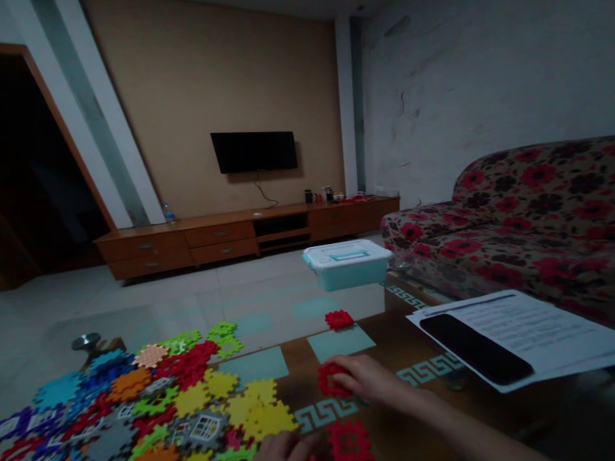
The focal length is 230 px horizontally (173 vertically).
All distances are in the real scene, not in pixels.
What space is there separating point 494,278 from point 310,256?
78.5 cm

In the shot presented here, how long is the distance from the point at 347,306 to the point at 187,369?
70.4 cm

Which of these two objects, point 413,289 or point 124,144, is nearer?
point 413,289

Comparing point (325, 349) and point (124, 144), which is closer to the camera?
point (325, 349)

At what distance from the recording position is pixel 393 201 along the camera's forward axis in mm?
2327

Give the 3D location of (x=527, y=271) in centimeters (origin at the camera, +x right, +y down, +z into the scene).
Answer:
(79.6, 19.8, 85.3)

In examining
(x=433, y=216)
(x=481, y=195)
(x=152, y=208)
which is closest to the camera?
(x=433, y=216)

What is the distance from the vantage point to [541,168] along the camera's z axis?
4.034 ft

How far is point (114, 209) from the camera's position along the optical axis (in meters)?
1.853

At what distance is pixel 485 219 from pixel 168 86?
8.254 ft

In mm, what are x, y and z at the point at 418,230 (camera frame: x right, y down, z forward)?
(583, 1, 1223)

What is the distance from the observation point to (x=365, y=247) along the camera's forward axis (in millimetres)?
760

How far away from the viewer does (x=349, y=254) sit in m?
0.715

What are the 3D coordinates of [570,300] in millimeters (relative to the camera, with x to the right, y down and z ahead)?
(876, 307, 784)

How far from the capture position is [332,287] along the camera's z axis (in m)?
0.692

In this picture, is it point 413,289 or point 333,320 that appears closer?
point 333,320

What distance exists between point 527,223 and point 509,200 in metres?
0.200

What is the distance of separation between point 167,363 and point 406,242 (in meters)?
1.197

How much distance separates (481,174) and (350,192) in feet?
4.468

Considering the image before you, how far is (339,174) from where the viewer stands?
8.663 ft

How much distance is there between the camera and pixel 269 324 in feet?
2.120

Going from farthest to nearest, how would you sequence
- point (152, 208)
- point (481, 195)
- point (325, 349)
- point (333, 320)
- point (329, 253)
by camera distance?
point (152, 208)
point (481, 195)
point (329, 253)
point (333, 320)
point (325, 349)

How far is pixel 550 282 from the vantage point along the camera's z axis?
0.810 metres
